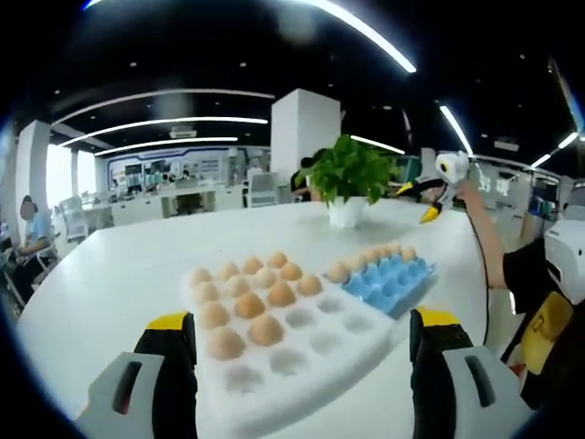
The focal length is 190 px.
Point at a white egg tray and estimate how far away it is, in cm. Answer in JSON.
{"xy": [312, 352], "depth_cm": 17.8}
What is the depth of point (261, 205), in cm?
297.4
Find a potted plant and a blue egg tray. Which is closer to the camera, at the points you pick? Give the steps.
Potted plant: pixel (350, 176), depth ~ 62.2 cm
Blue egg tray: pixel (388, 283), depth ~ 30.5 cm
Depths: 30.5 < 62.2
Closer to the camera: blue egg tray
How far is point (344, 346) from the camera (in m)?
0.186
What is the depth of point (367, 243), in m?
0.584
